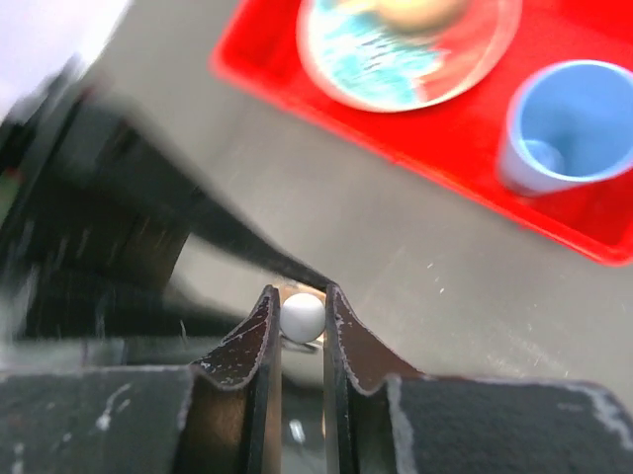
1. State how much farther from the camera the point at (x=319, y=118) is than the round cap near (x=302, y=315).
0.263 m
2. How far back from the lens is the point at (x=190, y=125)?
0.503 m
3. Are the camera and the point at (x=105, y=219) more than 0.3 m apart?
nope
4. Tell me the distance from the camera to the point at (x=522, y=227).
0.393 m
